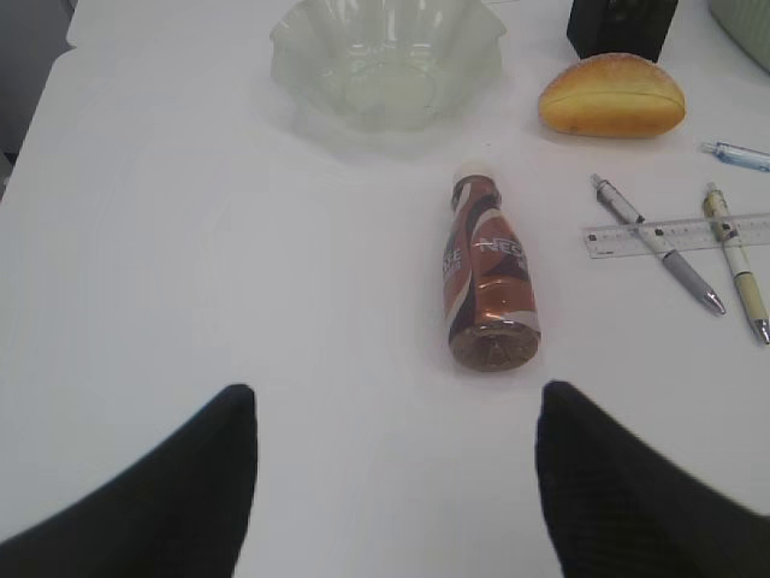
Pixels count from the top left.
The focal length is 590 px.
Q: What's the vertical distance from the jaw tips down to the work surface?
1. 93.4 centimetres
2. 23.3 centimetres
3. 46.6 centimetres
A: 2
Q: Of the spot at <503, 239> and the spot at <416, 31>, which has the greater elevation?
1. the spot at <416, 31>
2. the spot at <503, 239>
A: 2
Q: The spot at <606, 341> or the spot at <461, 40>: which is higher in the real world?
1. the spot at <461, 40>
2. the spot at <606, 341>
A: 1
